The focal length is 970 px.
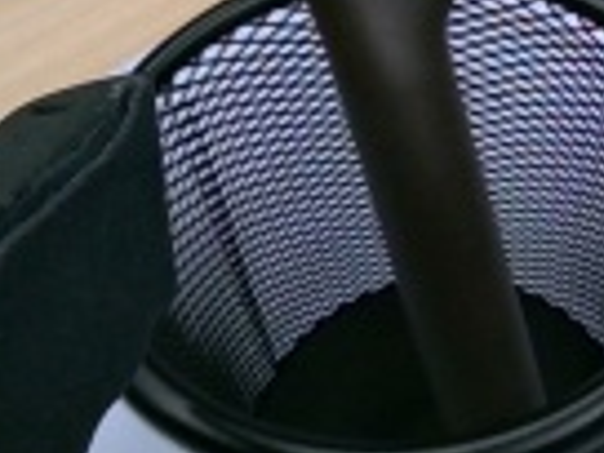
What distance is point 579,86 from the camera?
0.513ft

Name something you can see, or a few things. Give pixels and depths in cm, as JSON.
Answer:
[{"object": "brown plastic comb", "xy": [401, 11], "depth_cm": 13.0}]

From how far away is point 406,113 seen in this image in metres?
0.134

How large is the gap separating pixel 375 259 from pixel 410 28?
3.73 inches

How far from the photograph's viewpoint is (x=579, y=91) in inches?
6.22

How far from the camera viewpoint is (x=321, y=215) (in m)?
0.198

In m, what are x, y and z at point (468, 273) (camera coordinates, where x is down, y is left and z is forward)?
(0.007, -0.024, 0.140)

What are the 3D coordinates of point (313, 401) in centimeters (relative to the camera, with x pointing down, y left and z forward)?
(3.6, -0.3, 21.2)

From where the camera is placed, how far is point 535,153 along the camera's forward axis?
0.586ft

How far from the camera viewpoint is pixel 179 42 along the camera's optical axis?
0.150m

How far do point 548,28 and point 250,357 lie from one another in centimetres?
9.3

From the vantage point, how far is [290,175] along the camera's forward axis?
0.604 ft

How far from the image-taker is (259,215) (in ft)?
0.612

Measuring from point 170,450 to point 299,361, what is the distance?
0.032 meters
